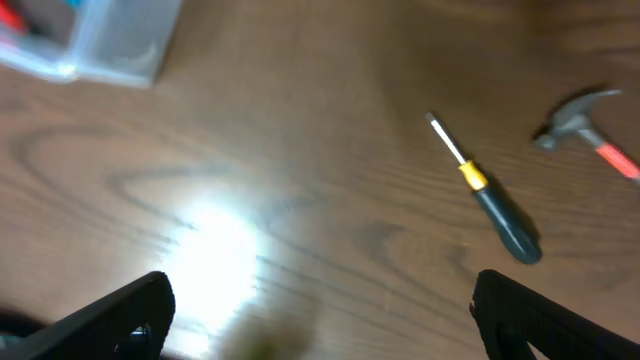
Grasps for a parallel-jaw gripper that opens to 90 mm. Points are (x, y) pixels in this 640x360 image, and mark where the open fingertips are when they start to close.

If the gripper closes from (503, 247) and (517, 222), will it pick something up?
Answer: No

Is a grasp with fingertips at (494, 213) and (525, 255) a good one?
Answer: No

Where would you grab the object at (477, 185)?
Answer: [[475, 223], [515, 197]]

